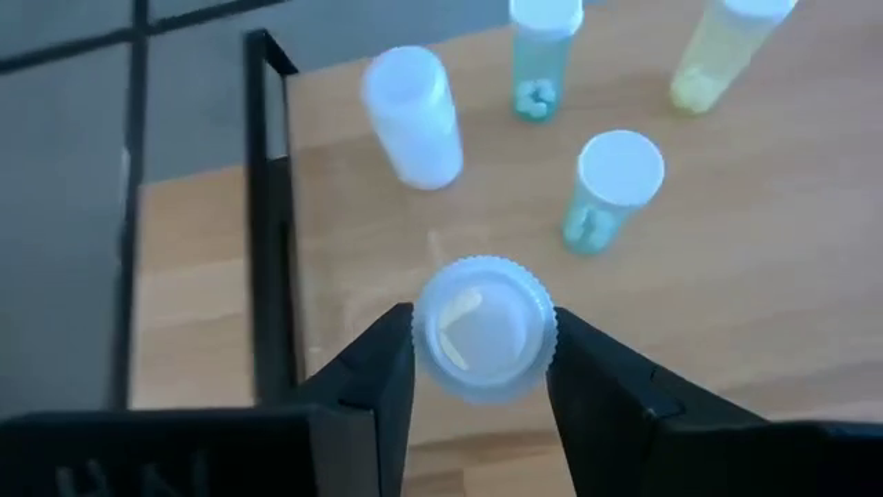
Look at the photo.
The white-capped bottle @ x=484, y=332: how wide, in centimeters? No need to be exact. 3 cm
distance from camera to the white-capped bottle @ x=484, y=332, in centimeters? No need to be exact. 10 cm
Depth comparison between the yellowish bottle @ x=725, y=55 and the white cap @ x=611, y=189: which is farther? The yellowish bottle
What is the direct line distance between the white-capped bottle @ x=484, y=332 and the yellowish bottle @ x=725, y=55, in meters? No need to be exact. 0.16 m
